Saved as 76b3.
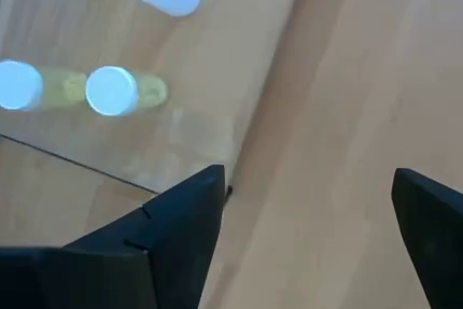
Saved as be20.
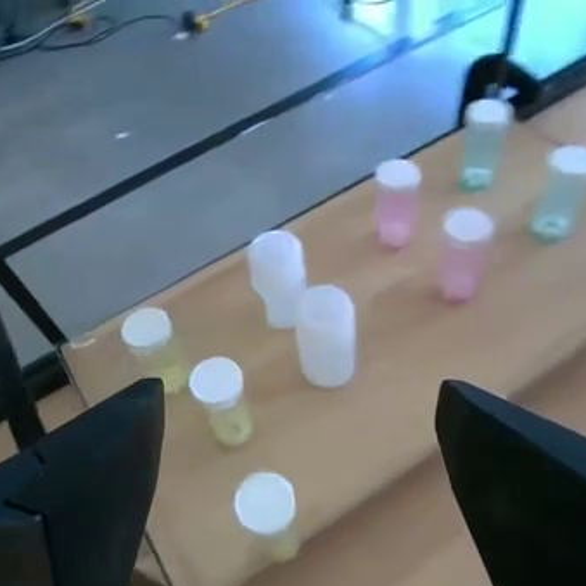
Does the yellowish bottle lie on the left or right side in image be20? left
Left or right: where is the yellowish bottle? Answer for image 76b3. left
